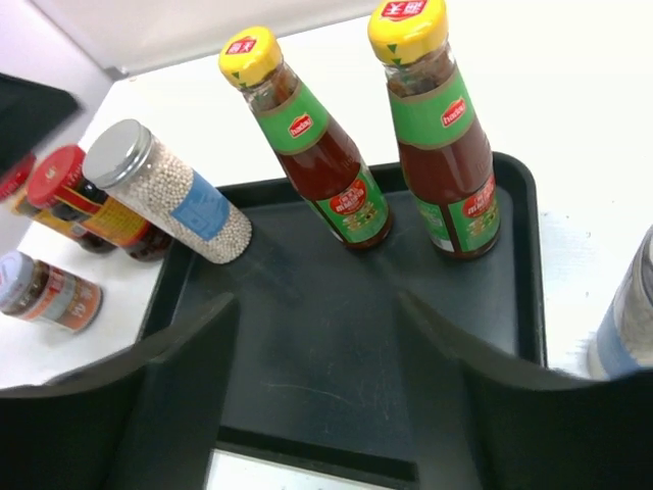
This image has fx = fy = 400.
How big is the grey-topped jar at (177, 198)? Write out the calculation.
Actual size ≈ 15.6 cm
Endpoints: (97, 139), (244, 249)
Apparent size = √((244 − 97)² + (249 − 139)²) = 184 px
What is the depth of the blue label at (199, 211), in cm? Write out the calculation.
Actual size ≈ 4.3 cm
Endpoints: (187, 228), (216, 189)
Apparent size = √((216 − 187)² + (228 − 189)²) = 49 px
Depth = focal length × actual size / apparent size = 400 × 4.3 / 49 = 35.1 cm
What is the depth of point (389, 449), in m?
0.27
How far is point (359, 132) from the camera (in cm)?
41.2
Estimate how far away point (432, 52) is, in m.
0.17
